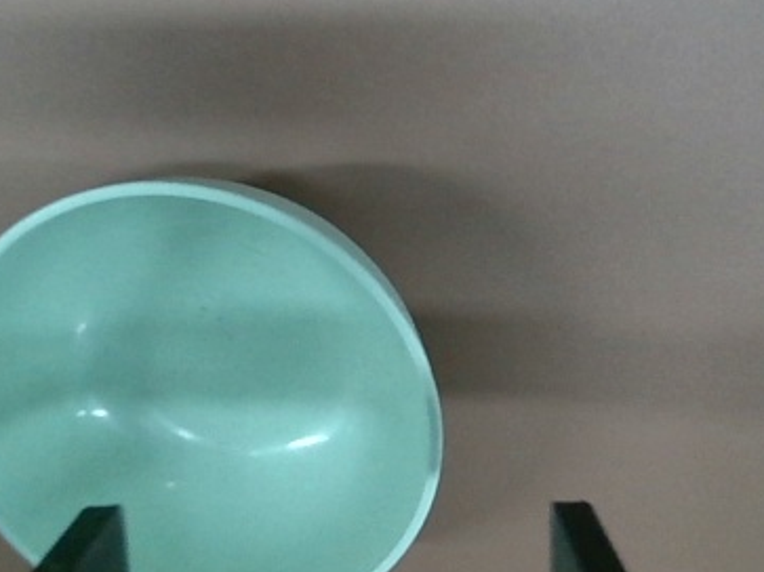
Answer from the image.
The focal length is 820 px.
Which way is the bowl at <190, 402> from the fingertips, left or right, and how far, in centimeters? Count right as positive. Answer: -5.6
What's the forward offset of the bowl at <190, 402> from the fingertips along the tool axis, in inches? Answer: 4.1
